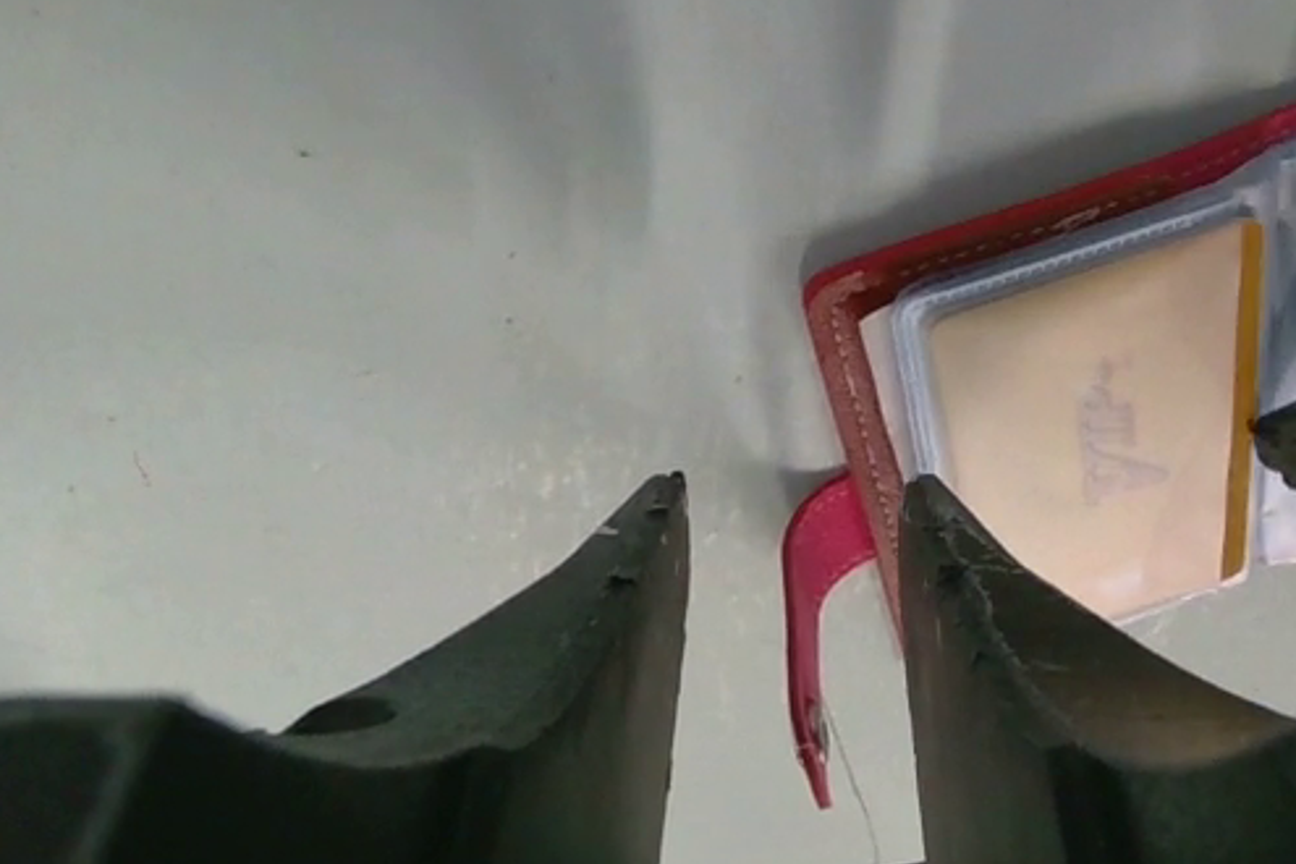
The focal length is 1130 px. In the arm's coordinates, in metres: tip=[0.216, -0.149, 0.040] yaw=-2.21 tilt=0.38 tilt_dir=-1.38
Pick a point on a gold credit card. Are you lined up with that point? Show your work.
Gold credit card: at (1090, 367)
Where the gripper would land: (736, 365)
Error right in the picture ≈ 0.057 m
Error up in the picture ≈ -0.005 m
Picture right, in the arm's axes = (cos(yaw), sin(yaw)) = (cos(-2.21), sin(-2.21)) = (-0.597, -0.803)
Picture up, in the arm's axes = (-sin(yaw), cos(yaw)) = (0.803, -0.597)
Move = error right × picture right + error up × picture up = 0.057 × (-0.597, -0.803) + (-0.005) × (0.803, -0.597) = (-0.038, -0.043) m
New position = tip + move = (0.216, -0.149) + (-0.038, -0.043) = (0.178, -0.192) m
Length of the move = √((-0.038)² + (-0.043)²) = 0.057 m
Lined up (within 0.02 m)? 0.057 ≥ 0.02, so no
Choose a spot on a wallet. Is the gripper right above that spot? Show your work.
Wallet: at (920, 310)
Where the gripper would land: (736, 365)
Error right in the picture ≈ 0.027 m
Error up in the picture ≈ 0.011 m
Picture right, in the arm's axes = (cos(yaw), sin(yaw)) = (cos(-2.21), sin(-2.21)) = (-0.597, -0.803)
Picture up, in the arm's axes = (-sin(yaw), cos(yaw)) = (0.803, -0.597)
Move = error right × picture right + error up × picture up = 0.027 × (-0.597, -0.803) + 0.011 × (0.803, -0.597) = (-0.007, -0.028) m
New position = tip + move = (0.216, -0.149) + (-0.007, -0.028) = (0.209, -0.177) m
Length of the move = √((-0.007)² + (-0.028)²) = 0.029 m
Lined up (within 0.02 m)? 0.029 ≥ 0.02, so no
